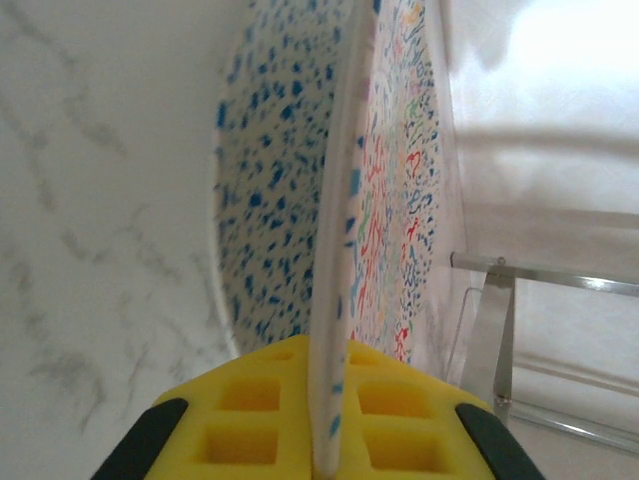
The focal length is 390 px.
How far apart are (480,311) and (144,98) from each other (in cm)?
41.4

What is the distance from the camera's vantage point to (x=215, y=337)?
0.148 meters

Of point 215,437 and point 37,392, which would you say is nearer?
point 215,437

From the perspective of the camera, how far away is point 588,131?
1.205ft

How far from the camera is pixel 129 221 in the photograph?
11.4 cm

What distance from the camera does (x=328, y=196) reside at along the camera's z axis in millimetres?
67

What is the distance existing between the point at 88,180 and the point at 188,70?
49 mm

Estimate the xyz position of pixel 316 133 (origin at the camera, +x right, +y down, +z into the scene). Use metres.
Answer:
(-0.001, -0.045, 0.167)

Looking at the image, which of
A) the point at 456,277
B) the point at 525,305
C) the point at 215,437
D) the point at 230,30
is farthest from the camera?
the point at 525,305

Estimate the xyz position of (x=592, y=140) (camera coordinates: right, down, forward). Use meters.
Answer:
(0.264, -0.094, 0.372)

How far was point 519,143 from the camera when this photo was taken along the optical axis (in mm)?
408

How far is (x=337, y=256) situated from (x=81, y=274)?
78 mm

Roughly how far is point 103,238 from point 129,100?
0.130 feet

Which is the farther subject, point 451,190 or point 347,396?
point 451,190

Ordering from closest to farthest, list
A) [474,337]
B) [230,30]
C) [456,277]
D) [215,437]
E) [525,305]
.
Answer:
[215,437]
[230,30]
[474,337]
[456,277]
[525,305]

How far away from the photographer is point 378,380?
0.071m

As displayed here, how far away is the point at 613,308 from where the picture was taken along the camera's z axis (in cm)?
52.0

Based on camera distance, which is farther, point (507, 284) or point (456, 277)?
point (456, 277)

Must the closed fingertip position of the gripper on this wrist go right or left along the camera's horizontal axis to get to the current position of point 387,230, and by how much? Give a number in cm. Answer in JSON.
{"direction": "right", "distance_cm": 3.7}

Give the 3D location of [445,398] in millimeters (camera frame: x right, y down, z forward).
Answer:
(21, 27, 65)

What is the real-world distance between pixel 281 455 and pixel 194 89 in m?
0.116

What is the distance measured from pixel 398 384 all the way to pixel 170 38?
117mm

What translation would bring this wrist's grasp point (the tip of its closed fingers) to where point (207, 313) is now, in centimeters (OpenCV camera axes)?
(-4.2, -0.2, 4.9)

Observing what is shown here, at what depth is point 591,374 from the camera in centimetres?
65.0

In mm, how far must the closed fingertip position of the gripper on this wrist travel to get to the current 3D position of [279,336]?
65

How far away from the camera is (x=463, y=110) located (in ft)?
1.343

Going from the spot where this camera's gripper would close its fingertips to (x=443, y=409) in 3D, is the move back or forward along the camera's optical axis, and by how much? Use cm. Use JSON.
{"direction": "back", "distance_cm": 3.3}
